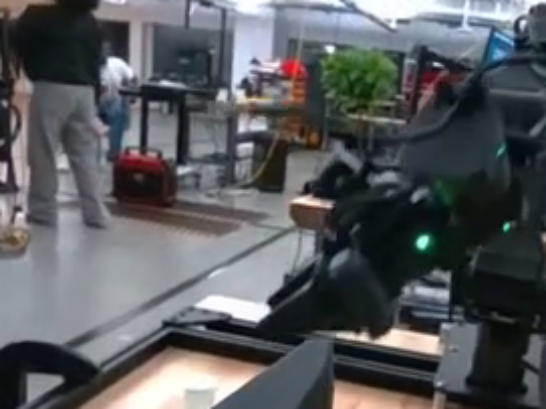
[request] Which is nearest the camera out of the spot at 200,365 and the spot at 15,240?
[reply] The spot at 200,365.
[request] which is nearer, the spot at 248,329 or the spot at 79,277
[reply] The spot at 248,329.
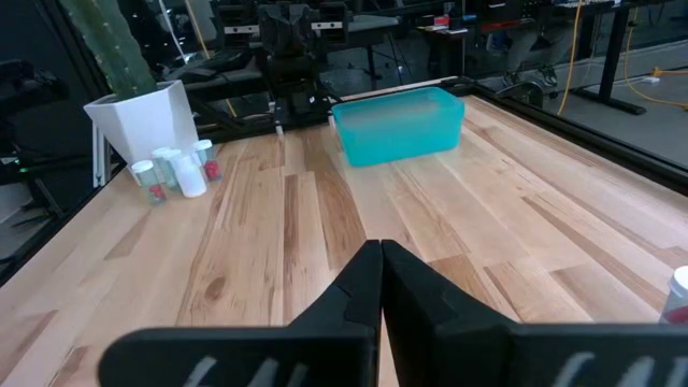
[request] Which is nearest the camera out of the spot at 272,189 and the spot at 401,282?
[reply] The spot at 401,282.
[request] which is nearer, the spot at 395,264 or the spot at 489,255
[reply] The spot at 395,264.
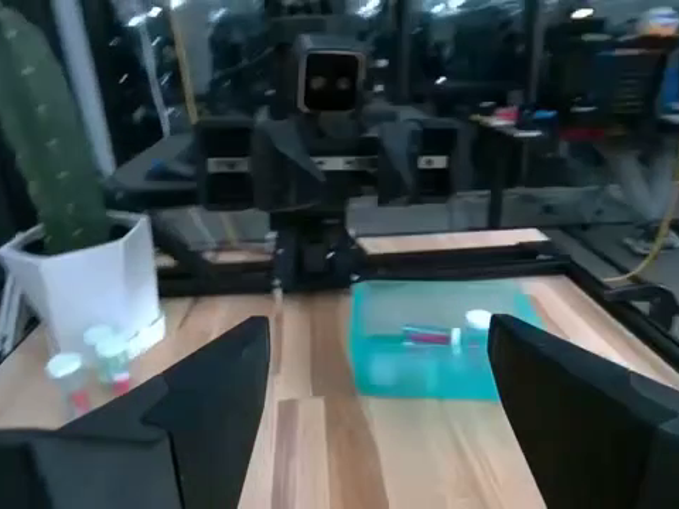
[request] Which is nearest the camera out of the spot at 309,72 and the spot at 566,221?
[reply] The spot at 309,72.
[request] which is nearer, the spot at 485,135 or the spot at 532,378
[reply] The spot at 532,378.
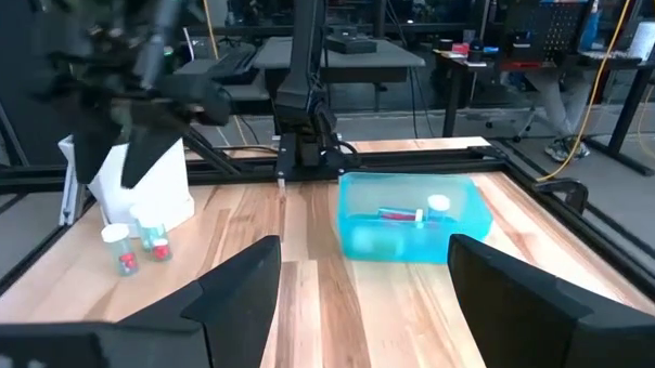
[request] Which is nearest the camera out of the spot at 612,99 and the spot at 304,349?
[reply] The spot at 304,349.
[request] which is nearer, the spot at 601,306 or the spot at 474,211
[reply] The spot at 601,306.
